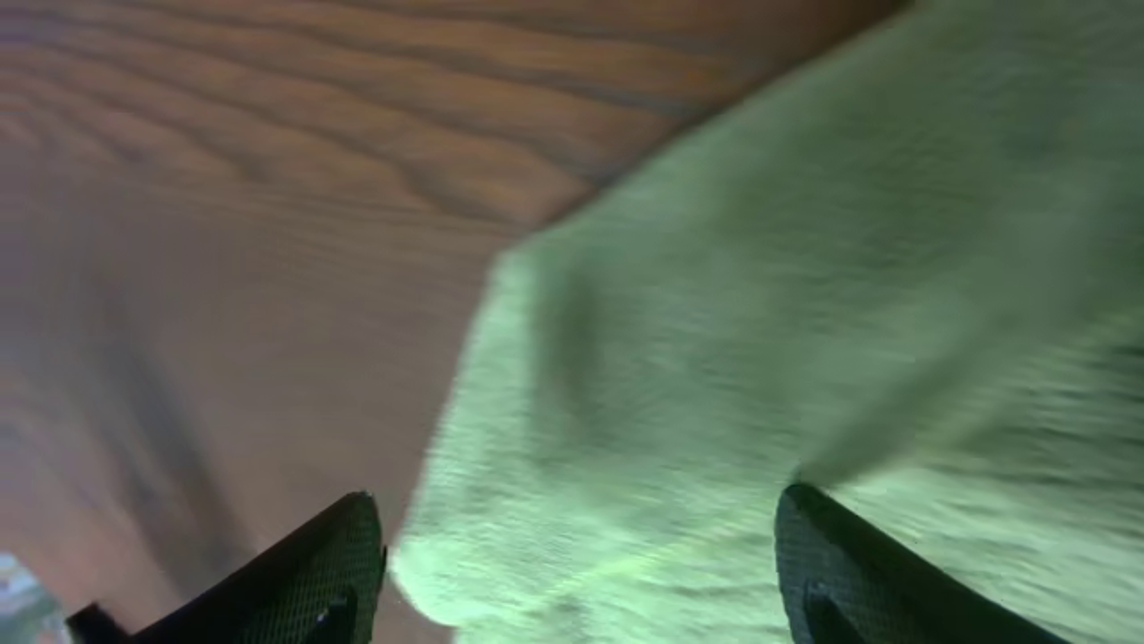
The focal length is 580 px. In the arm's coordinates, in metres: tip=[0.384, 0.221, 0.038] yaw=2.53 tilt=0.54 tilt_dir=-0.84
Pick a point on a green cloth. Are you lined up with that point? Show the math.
Green cloth: at (835, 303)
Spot straight below the gripper: (666, 424)
Gap right in the image ≈ 0.031 m
Gap up in the image ≈ 0.033 m
Image right, in the arm's axes = (cos(yaw), sin(yaw)) = (cos(2.53), sin(2.53)) = (-0.819, 0.574)
Image up, in the arm's axes = (-sin(yaw), cos(yaw)) = (-0.574, -0.819)
Move = gap right × image right + gap up × image up = 0.031 × (-0.819, 0.574) + 0.033 × (-0.574, -0.819) = (-0.044, -0.009) m
Target = tip + move = (0.384, 0.221) + (-0.044, -0.009) = (0.340, 0.212) m
Length of the move = √((-0.044)² + (-0.009)²) = 0.045 m
Lined up (within 0.02 m)? 0.045 ≥ 0.02, so no
